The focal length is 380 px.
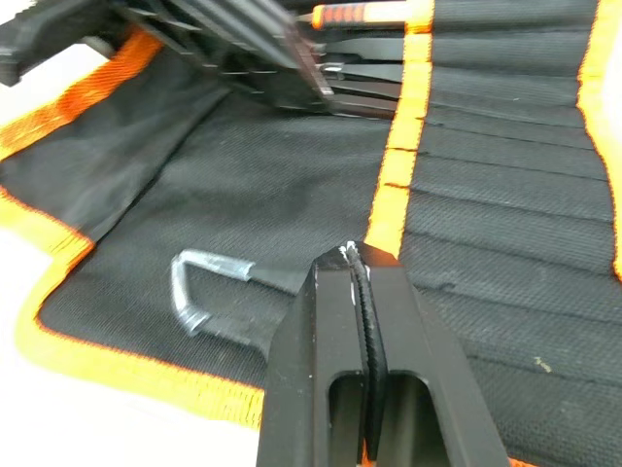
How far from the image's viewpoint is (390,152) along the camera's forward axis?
130 mm

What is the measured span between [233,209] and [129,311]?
43mm

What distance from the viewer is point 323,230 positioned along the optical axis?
0.371ft

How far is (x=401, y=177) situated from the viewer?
0.122 meters

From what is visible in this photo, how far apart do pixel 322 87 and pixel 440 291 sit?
85 mm

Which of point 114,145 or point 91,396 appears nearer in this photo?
point 91,396

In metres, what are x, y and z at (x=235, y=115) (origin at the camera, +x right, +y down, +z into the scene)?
(-0.030, -0.045, 0.153)

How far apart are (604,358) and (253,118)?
0.131m

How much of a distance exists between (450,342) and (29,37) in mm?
142

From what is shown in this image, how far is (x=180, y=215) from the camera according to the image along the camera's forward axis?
0.420ft

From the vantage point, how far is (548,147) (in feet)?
0.412

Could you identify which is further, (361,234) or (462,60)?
(462,60)

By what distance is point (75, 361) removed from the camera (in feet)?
0.325

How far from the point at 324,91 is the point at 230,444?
116 millimetres

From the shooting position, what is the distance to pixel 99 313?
4.14 inches

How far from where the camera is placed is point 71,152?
0.486 feet

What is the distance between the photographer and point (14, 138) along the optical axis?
152mm

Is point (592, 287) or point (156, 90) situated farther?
point (156, 90)

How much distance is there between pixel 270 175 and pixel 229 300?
4.5 cm

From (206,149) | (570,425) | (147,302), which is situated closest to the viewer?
(570,425)

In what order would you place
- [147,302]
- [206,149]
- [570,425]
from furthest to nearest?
[206,149] > [147,302] > [570,425]

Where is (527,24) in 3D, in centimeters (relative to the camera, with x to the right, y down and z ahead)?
(8.1, -7.6, 14.3)

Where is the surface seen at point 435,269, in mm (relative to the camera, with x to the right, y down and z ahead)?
(33, 11, 101)
